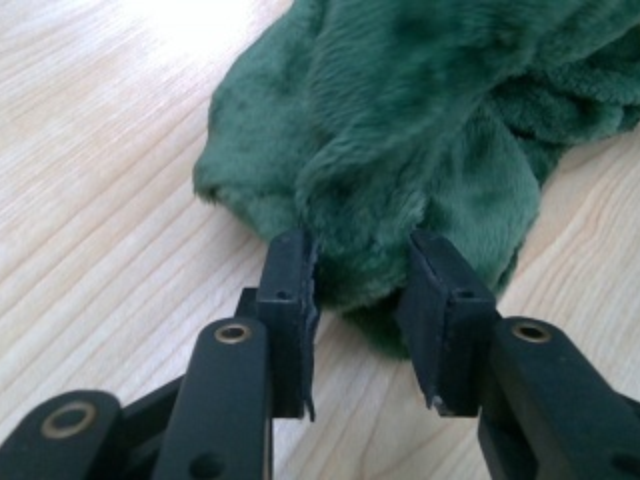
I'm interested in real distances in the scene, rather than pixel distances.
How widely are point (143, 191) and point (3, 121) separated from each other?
0.07 metres

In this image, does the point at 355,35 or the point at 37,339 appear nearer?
the point at 355,35

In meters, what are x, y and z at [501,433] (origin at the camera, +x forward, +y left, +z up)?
(0.068, -0.028, -0.030)

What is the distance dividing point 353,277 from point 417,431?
0.06 metres

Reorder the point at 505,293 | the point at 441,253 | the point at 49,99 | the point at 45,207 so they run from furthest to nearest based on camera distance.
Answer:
1. the point at 49,99
2. the point at 45,207
3. the point at 505,293
4. the point at 441,253

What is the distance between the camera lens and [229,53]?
7.42 inches

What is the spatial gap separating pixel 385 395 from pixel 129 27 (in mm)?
192

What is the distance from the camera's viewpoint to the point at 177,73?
0.18 metres

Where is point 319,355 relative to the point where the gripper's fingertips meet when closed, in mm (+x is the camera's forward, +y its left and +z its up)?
(22, 8, -28)

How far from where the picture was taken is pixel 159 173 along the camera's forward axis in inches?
6.45

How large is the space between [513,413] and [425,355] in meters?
0.02

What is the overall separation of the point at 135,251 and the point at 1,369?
5.4 cm

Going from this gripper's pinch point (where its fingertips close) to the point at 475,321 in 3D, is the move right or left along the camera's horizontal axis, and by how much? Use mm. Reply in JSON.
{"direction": "right", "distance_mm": 18}

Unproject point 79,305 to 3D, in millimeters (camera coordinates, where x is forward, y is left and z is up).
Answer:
(143, 81, -22)

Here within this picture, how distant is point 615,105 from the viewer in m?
0.14

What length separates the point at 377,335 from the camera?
11.3 cm

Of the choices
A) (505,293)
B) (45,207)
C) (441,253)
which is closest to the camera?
(441,253)

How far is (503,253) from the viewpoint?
0.10 metres

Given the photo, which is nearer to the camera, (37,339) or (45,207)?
(37,339)

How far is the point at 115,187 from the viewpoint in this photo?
162mm

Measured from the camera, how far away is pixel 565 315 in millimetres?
140

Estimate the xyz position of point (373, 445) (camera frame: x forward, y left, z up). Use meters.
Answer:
(0.126, -0.015, -0.060)

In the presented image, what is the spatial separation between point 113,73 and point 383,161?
5.89 inches

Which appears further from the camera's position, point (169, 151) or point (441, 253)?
point (169, 151)

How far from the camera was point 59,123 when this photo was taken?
0.17m

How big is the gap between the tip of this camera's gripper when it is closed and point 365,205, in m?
0.03

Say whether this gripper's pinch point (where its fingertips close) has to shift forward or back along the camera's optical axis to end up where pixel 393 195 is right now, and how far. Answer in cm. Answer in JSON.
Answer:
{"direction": "back", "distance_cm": 1.8}
